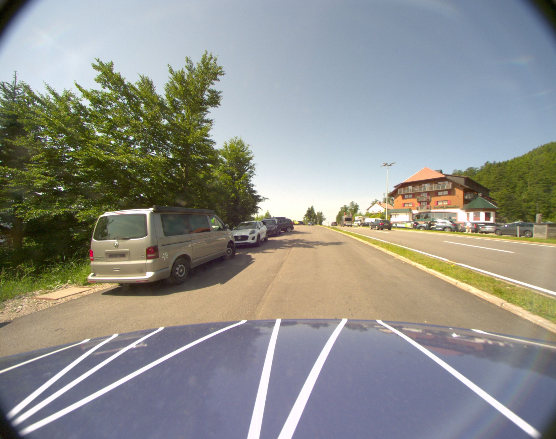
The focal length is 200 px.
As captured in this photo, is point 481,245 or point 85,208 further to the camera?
point 481,245

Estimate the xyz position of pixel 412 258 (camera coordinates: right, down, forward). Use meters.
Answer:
(4.72, 1.31, 6.93)

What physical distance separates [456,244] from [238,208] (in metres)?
15.4

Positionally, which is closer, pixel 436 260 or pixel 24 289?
pixel 24 289

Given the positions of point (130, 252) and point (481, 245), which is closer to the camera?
point (130, 252)

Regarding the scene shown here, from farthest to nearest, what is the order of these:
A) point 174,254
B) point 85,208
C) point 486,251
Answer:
point 486,251 → point 85,208 → point 174,254

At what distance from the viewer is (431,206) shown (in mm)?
60080

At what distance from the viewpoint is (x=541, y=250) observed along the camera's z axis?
28.9 feet

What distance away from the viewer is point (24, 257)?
28.0 feet

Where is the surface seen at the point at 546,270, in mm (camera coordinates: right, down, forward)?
(7603, 1398, 5553)

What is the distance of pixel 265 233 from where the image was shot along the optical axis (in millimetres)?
13496

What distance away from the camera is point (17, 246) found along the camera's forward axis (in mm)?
8525

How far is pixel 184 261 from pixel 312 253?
225 inches

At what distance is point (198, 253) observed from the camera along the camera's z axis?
5.80 meters

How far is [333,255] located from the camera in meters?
8.68

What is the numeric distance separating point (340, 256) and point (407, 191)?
69883 mm

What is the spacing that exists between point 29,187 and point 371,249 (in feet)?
46.7

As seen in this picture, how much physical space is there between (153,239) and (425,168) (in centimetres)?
7809

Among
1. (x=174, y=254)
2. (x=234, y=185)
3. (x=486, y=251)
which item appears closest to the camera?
(x=174, y=254)

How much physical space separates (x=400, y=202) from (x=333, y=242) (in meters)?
67.5

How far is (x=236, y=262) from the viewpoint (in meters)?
8.00

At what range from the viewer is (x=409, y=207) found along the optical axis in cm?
6553

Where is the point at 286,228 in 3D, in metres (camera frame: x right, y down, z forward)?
(0.90, 0.84, 22.61)
